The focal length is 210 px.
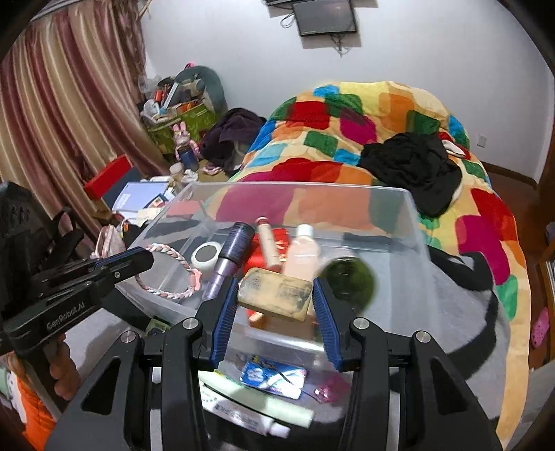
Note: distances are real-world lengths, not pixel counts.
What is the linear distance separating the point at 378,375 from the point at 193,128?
1.764 m

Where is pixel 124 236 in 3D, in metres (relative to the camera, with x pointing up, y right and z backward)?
(-0.022, -0.497, -0.594)

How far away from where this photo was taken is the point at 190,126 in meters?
1.432

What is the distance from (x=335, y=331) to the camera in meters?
0.073

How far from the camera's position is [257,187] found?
0.762 ft

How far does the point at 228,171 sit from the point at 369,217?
0.838 m

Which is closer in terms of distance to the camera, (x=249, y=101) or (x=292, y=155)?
(x=292, y=155)

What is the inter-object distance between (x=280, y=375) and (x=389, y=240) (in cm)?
18.3

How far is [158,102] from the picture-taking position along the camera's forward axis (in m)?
1.488

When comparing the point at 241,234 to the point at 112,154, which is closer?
the point at 241,234

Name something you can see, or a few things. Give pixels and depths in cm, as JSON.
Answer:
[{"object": "worn tan block", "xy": [275, 293], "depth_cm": 11.4}, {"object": "purple tube", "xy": [230, 255], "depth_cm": 21.2}, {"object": "peach bottle", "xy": [301, 256], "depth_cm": 19.6}, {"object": "braided pink-and-white headband", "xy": [166, 273], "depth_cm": 22.4}]

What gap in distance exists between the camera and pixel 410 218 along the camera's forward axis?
0.504 ft

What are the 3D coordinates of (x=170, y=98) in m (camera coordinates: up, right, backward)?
(1.100, -0.850, -1.392)

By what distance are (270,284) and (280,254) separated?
0.305ft

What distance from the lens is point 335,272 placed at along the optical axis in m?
0.129

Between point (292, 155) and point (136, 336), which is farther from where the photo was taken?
point (292, 155)

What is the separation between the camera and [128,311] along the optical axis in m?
0.208

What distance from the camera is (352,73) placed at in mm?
1139
